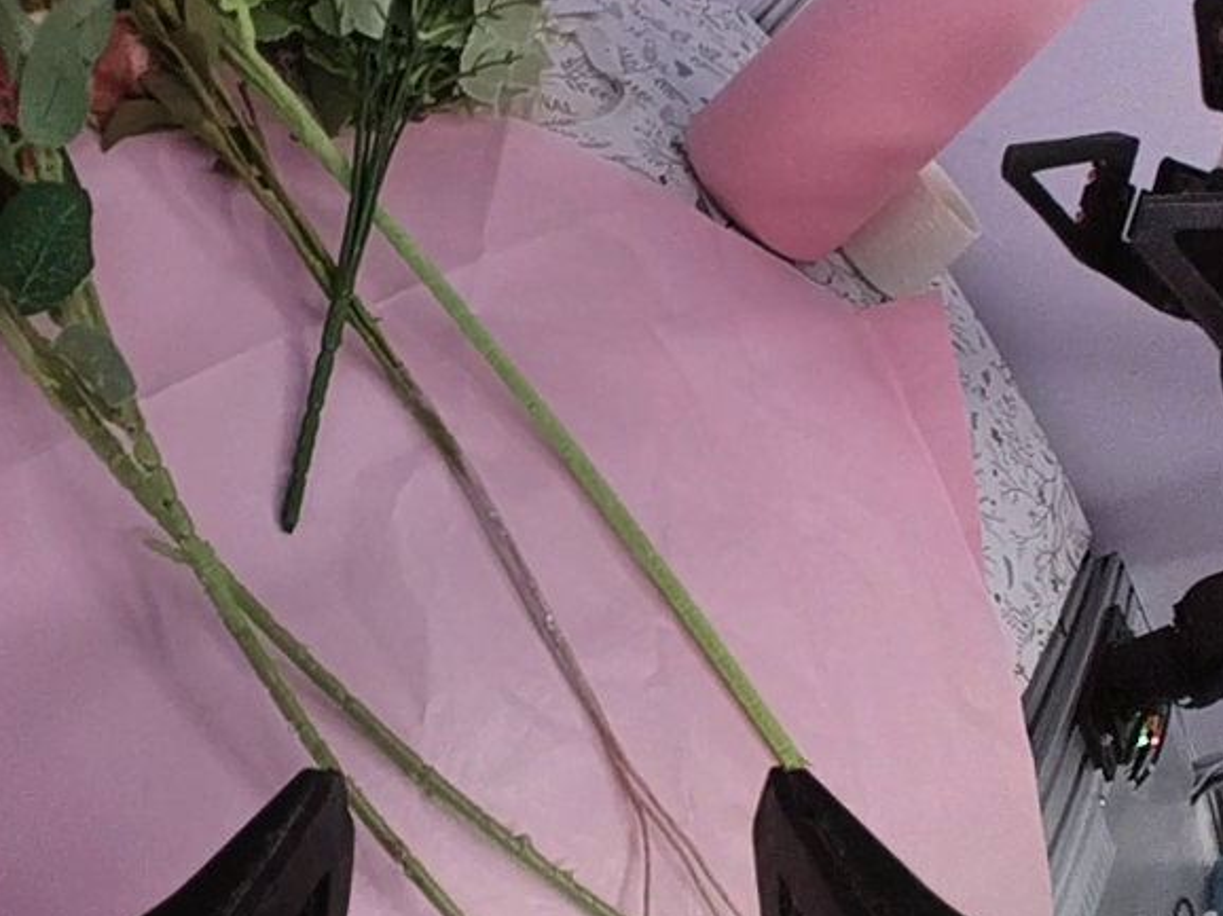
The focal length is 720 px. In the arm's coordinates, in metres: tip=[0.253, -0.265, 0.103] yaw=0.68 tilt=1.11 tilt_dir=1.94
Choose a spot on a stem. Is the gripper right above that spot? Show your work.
Stem: at (250, 66)
Spot straight below the gripper: (365, 819)
Error right in the picture ≈ -0.091 m
Error up in the picture ≈ 0.229 m
Picture right, in the arm's axes = (cos(yaw), sin(yaw)) = (cos(0.68), sin(0.68)) = (0.778, 0.629)
Picture up, in the arm's axes = (-sin(yaw), cos(yaw)) = (-0.629, 0.778)
Move = error right × picture right + error up × picture up = -0.091 × (0.778, 0.629) + 0.229 × (-0.629, 0.778) = (-0.215, 0.121) m
Goal = tip + move = (0.253, -0.265) + (-0.215, 0.121) = (0.038, -0.144) m
Distance to move = √((-0.215)² + 0.121²) = 0.247 m
Lined up (within 0.02 m)? 0.247 ≥ 0.02, so no
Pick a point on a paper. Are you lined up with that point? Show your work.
Paper: at (81, 737)
Spot straight below the gripper: (365, 819)
Error right in the picture ≈ -0.071 m
Error up in the picture ≈ 0.007 m
Picture right, in the arm's axes = (cos(yaw), sin(yaw)) = (cos(0.68), sin(0.68)) = (0.778, 0.629)
Picture up, in the arm's axes = (-sin(yaw), cos(yaw)) = (-0.629, 0.778)
Move = error right × picture right + error up × picture up = -0.071 × (0.778, 0.629) + 0.007 × (-0.629, 0.778) = (-0.060, -0.039) m
Goal = tip + move = (0.253, -0.265) + (-0.060, -0.039) = (0.193, -0.304) m
Distance to move = √((-0.060)² + (-0.039)²) = 0.072 m
Lined up (within 0.02 m)? 0.072 ≥ 0.02, so no
